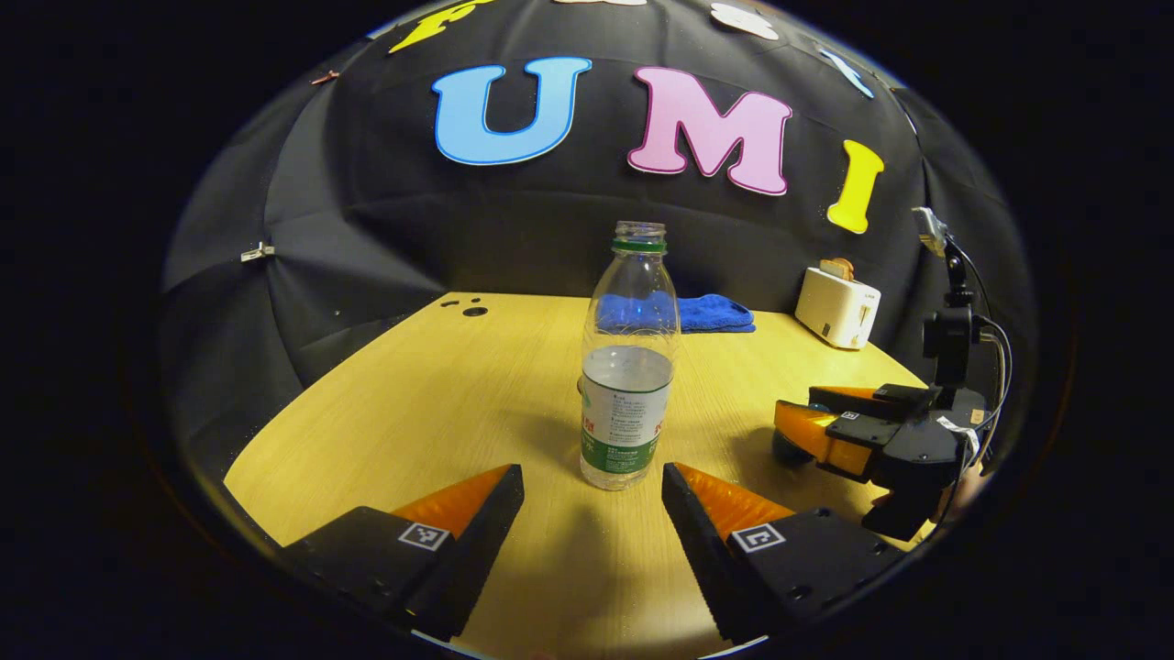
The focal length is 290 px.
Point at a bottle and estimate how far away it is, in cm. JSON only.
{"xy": [634, 314], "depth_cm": 16.1}
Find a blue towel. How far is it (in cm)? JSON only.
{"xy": [711, 313], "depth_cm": 56.0}
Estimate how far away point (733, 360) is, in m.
0.443
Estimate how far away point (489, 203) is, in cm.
52.5
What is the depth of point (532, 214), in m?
0.544
